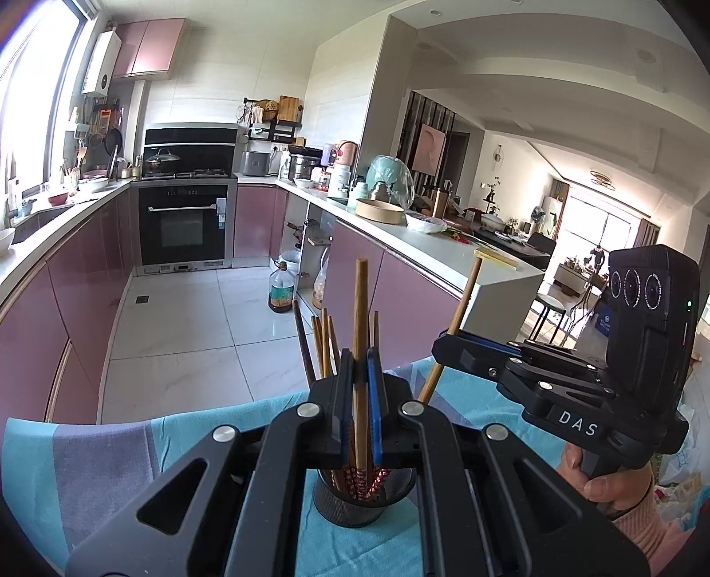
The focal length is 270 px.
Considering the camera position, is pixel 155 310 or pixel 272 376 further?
pixel 155 310

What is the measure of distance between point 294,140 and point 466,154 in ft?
9.482

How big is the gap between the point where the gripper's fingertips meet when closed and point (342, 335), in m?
1.302

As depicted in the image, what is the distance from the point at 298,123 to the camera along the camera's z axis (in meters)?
2.368

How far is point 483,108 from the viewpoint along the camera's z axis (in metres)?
3.022

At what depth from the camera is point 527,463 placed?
0.160ft

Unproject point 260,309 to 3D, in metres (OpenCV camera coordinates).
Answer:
(-0.673, 0.155, 1.826)

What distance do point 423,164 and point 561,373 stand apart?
3.914 metres

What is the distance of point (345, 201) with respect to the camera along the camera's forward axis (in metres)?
1.674

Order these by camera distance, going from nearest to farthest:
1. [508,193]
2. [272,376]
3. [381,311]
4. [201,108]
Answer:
[381,311] → [272,376] → [201,108] → [508,193]

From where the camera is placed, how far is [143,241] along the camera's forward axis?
5.614ft

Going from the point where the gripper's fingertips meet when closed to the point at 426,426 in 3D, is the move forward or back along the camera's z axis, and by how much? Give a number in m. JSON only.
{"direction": "back", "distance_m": 0.062}

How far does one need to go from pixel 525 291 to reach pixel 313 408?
50.55 inches

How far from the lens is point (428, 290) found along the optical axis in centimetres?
87.6

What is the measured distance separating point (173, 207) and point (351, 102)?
1.582m

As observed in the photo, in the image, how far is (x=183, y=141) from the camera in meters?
1.830

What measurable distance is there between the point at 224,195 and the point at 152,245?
75.2cm

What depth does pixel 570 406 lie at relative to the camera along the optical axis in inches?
4.56

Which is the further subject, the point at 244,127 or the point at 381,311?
the point at 244,127

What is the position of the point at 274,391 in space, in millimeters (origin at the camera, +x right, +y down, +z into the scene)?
(-407, 514, 1236)

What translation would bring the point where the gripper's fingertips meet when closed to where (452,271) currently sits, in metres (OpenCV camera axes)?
(0.299, -0.082, 0.686)

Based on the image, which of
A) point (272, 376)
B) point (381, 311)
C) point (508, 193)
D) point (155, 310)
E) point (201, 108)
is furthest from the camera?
point (508, 193)

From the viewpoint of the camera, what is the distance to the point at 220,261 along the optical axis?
2200 millimetres

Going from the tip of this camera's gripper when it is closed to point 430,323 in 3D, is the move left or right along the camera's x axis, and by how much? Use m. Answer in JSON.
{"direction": "right", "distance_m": 0.243}

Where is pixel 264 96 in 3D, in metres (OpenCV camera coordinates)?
(-0.911, -1.872, 2.089)

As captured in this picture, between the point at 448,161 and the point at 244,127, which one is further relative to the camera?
the point at 448,161

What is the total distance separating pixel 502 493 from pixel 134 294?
2.273 metres
